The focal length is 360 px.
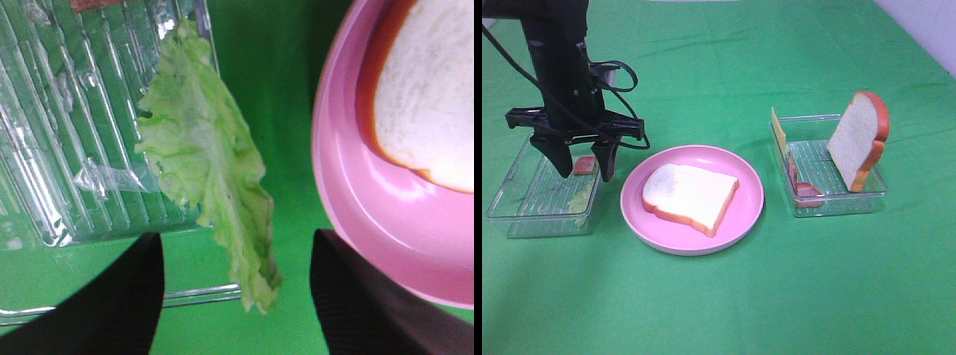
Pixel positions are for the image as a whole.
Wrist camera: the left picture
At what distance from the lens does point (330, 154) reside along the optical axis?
0.560ft

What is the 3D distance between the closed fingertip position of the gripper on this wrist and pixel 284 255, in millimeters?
107

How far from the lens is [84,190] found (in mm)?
203

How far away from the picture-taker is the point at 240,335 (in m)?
0.250

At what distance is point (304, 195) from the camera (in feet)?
0.664

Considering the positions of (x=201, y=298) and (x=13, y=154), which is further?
(x=201, y=298)

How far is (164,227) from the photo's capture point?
21.3 cm

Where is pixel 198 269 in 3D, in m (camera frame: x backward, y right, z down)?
(-0.226, -0.023, 0.067)

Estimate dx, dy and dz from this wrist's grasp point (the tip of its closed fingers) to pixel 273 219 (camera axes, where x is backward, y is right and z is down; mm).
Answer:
(-89, 22, 2)

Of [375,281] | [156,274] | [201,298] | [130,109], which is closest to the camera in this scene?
[375,281]

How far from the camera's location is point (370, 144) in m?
0.171

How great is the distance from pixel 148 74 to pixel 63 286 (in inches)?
5.95

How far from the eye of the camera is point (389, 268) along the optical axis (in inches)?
7.43

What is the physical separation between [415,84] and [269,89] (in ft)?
0.207

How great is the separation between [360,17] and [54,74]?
0.456 ft

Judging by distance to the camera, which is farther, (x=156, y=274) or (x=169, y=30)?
(x=169, y=30)

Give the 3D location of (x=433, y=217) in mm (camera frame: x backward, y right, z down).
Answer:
(-198, 107, 30)

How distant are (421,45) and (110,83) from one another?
13.8 centimetres

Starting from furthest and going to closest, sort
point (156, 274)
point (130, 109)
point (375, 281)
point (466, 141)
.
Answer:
point (130, 109)
point (466, 141)
point (156, 274)
point (375, 281)

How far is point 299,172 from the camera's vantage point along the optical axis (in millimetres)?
197

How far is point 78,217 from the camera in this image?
0.211m

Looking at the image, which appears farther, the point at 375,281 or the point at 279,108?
the point at 279,108

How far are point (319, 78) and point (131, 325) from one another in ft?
0.439

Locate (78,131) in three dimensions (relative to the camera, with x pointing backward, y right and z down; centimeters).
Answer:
(-18.8, -8.0, -1.5)

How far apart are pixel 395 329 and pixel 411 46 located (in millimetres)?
118

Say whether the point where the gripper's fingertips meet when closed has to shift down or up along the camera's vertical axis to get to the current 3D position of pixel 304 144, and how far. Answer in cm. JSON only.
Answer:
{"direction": "up", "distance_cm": 4.0}

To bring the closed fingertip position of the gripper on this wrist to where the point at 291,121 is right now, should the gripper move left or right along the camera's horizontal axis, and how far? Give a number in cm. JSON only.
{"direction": "right", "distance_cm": 2.9}
